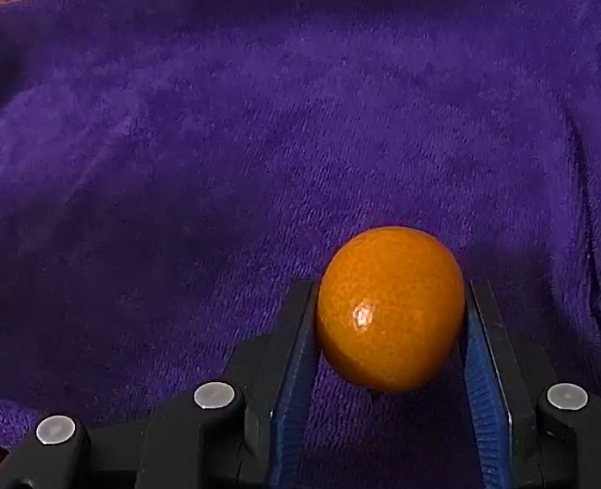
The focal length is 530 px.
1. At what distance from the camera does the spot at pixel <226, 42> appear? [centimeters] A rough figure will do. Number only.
23
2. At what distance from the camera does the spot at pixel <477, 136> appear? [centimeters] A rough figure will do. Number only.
17
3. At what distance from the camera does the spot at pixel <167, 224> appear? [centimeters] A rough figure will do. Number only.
18
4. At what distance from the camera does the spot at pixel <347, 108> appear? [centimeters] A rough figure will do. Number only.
19
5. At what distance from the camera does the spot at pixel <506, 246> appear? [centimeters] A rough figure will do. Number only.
14
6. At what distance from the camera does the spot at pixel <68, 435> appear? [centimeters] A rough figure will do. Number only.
7
